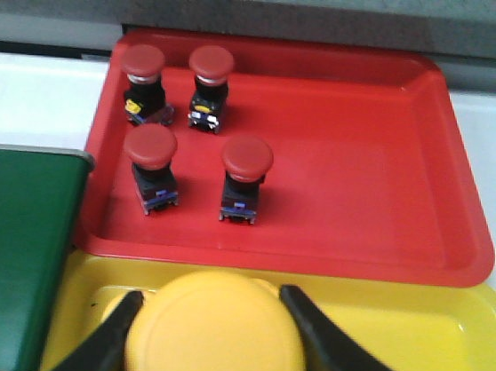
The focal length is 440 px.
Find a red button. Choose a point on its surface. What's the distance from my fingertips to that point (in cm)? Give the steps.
Where the fingertips would meet: pixel (220, 322), depth ≈ 11.7 cm
Red button: pixel (151, 144), depth ≈ 31.3 cm
Forward = object depth - fingertip depth = 31.3 - 11.7 = 19.6 cm
Right of the fingertips ≈ -4.4 cm
Down from the fingertips ≈ -7.4 cm
Total distance = sqrt(forward^2 + right^2 + down^2) = sqrt(19.6^2 + (-4.4)^2 + (-7.4)^2) = 21.4 cm
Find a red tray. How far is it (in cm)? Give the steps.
Pixel: (370, 197)
Opposite edges: (89, 138), (470, 172)
Size in pixels = sqrt((470 - 89)^2 + (172 - 138)^2) = 383 px
Real size ≈ 32.2 cm
Distance from the camera = focal length * real size / size in pixels = 440 * 32.2 / 383 = 37.0 cm
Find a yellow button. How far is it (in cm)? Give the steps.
Pixel: (214, 354)
Opposite edges: (125, 348), (302, 348)
Size in pixels = 302 - 125 = 177 px
Real size ≈ 3.5 cm
Distance from the camera = focal length * real size / size in pixels = 440 * 3.5 / 177 = 8.7 cm
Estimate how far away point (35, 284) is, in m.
0.263
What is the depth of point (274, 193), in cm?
38.6
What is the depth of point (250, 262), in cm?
31.6
